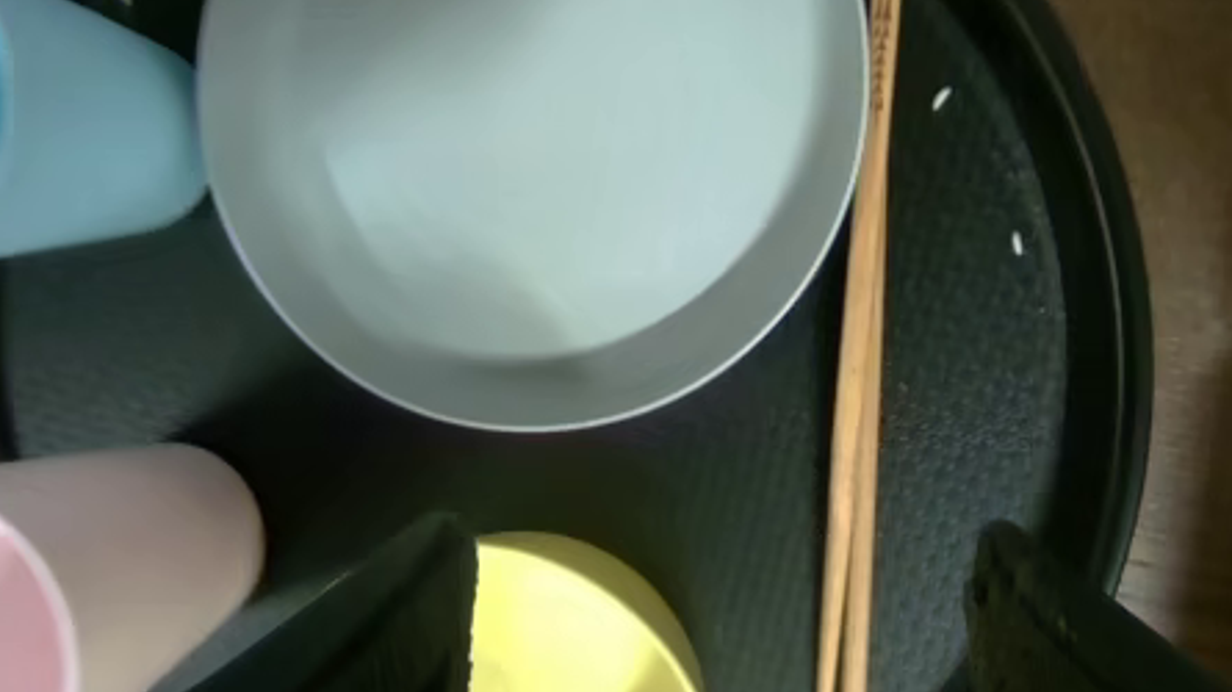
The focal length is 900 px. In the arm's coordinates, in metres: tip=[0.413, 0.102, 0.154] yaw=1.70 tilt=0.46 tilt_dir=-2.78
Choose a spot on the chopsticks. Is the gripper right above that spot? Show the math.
Chopsticks: at (867, 239)
Spot straight below the gripper: (782, 374)
Gap right in the picture ≈ 0.022 m
Gap up in the picture ≈ 0.038 m
Picture right, in the arm's axes = (cos(yaw), sin(yaw)) = (cos(1.70), sin(1.70)) = (-0.129, 0.992)
Picture up, in the arm's axes = (-sin(yaw), cos(yaw)) = (-0.992, -0.129)
Move = gap right · picture right + gap up · picture up = 0.022 · (-0.129, 0.992) + 0.038 · (-0.992, -0.129) = (-0.041, 0.017) m
New position = tip + move = (0.413, 0.102) + (-0.041, 0.017) = (0.372, 0.119) m
Distance to move = √((-0.041)² + 0.017²) = 0.044 m
Lined up (within 0.02 m)? 0.044 ≥ 0.02, so no
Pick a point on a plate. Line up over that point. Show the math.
Plate: at (530, 70)
Spot straight below the gripper: (782, 374)
Gap right in the picture ≈ -0.074 m
Gap up in the picture ≈ 0.086 m
Picture right, in the arm's axes = (cos(yaw), sin(yaw)) = (cos(1.70), sin(1.70)) = (-0.129, 0.992)
Picture up, in the arm's axes = (-sin(yaw), cos(yaw)) = (-0.992, -0.129)
Move = gap right · picture right + gap up · picture up = -0.074 · (-0.129, 0.992) + 0.086 · (-0.992, -0.129) = (-0.076, -0.085) m
New position = tip + move = (0.413, 0.102) + (-0.076, -0.085) = (0.337, 0.017) m
Distance to move = √((-0.076)² + (-0.085)²) = 0.114 m
Already lined up (within 0.02 m)? 0.114 ≥ 0.02, so no
